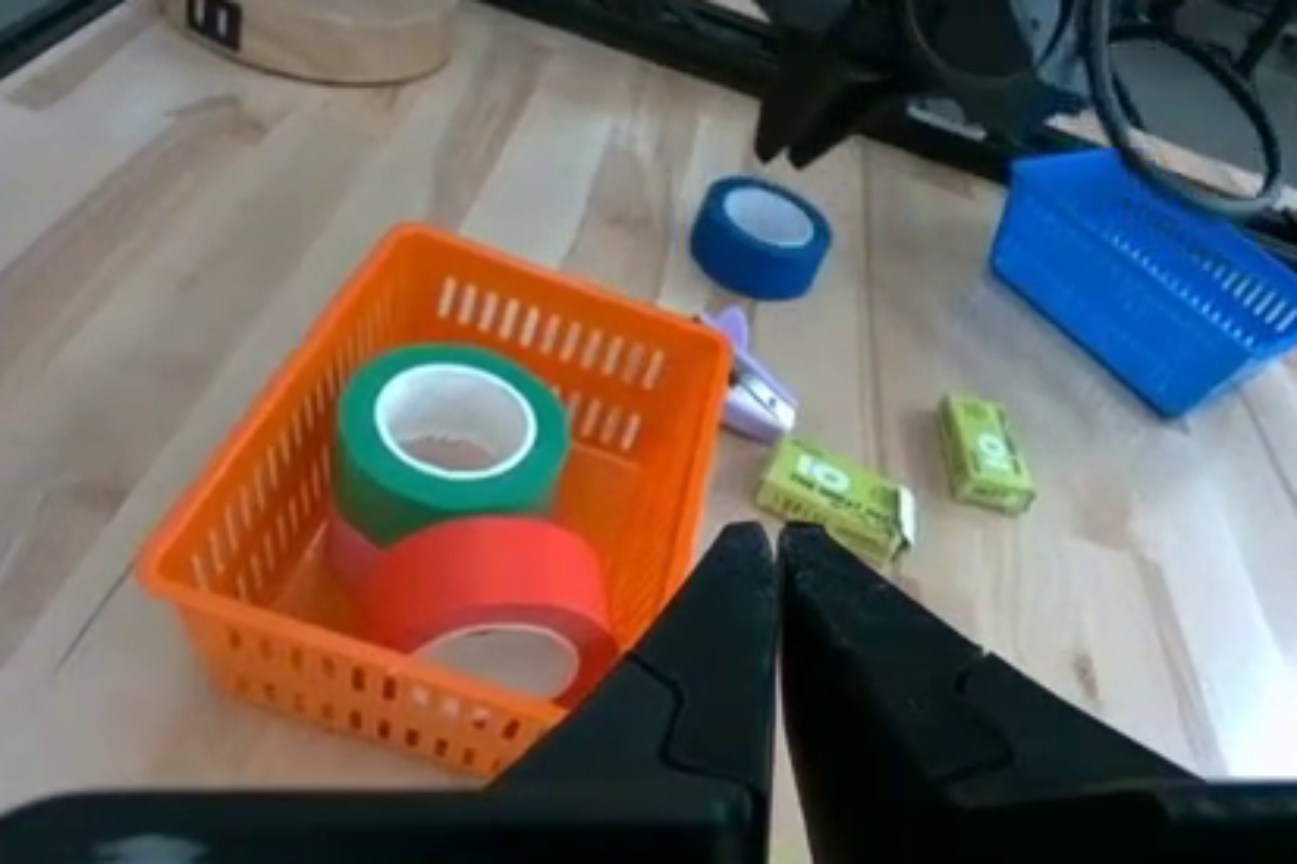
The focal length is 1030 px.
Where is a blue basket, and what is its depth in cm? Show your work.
Position in the image: (1132, 268)
Endpoints: (1012, 185), (1260, 367)
Size in the image = √((1260 − 1012)² + (367 − 185)²) = 308 px
Real size ≈ 14.3 cm
Depth = focal length × real size ÷ size in the image = 1030 × 14.3 ÷ 308 = 47.8 cm
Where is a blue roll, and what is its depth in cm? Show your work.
Position in the image: (761, 227)
Endpoints: (701, 217), (820, 265)
Size in the image = √((820 − 701)² + (265 − 217)²) = 128 px
Real size ≈ 5.6 cm
Depth = focal length × real size ÷ size in the image = 1030 × 5.6 ÷ 128 = 45.1 cm
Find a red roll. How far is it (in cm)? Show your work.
Position in the image: (485, 598)
Endpoints: (381, 556), (610, 632)
Size in the image = √((610 − 381)² + (632 − 556)²) = 241 px
Real size ≈ 5.5 cm
Depth = focal length × real size ÷ size in the image = 1030 × 5.5 ÷ 241 = 23.5 cm
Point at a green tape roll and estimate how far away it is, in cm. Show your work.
Position in the image: (456, 441)
Endpoints: (337, 458), (562, 413)
Size in the image = √((562 − 337)² + (458 − 413)²) = 229 px
Real size ≈ 6.1 cm
Depth = focal length × real size ÷ size in the image = 1030 × 6.1 ÷ 229 = 27.4 cm
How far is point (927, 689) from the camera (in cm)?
7.1
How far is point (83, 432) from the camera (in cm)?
29.3
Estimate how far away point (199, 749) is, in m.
0.240
